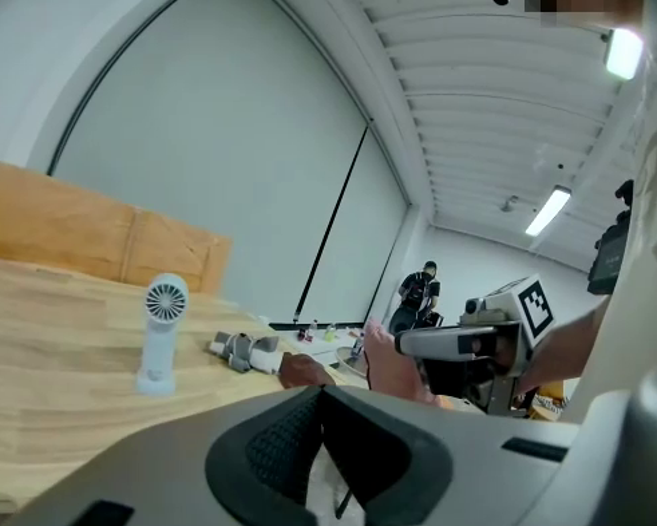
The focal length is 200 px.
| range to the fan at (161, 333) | 0.21m |
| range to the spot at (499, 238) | 3.20m |
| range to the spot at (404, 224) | 3.34m |
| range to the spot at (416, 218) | 3.28m |
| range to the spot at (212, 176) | 0.95m |
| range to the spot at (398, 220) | 3.18m |
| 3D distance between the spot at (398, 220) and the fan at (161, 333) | 3.35m |
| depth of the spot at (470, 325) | 0.21m |
